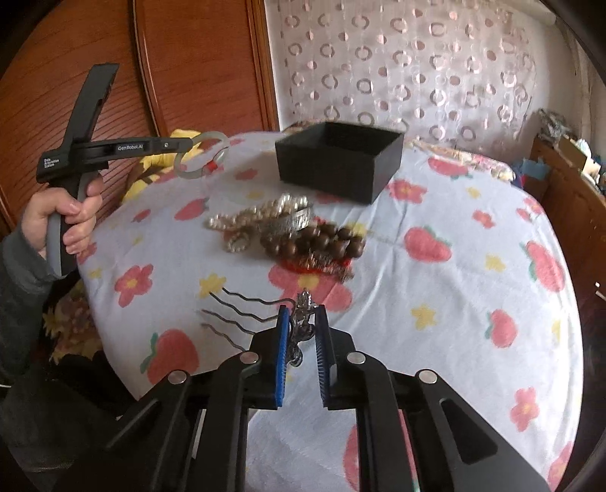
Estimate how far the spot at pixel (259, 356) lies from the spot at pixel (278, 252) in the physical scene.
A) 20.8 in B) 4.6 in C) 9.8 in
B
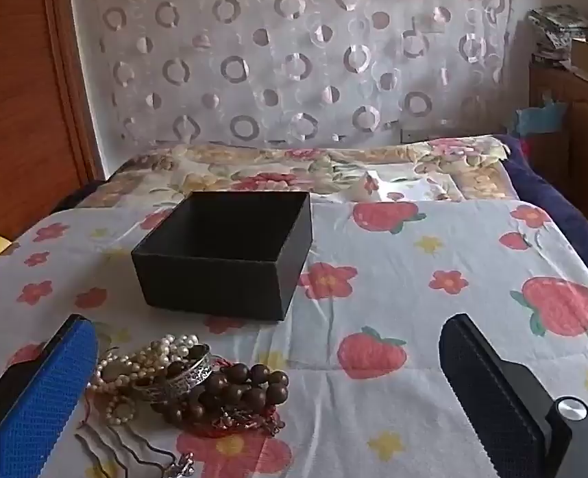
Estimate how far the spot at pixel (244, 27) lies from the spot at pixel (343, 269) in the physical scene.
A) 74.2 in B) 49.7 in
A
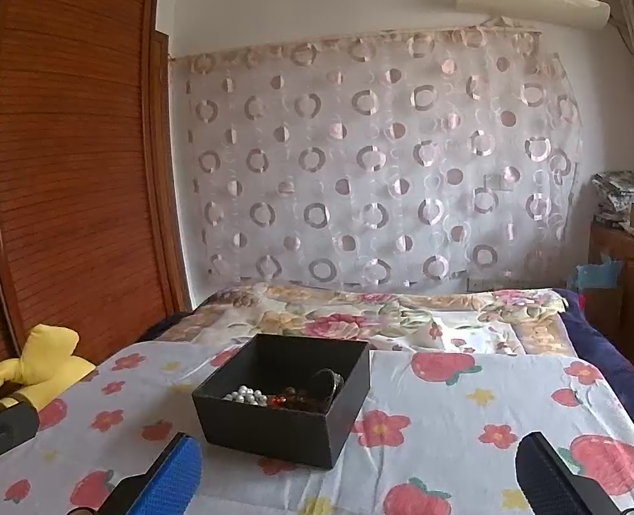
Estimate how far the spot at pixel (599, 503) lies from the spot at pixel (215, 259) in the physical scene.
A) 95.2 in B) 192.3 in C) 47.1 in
A
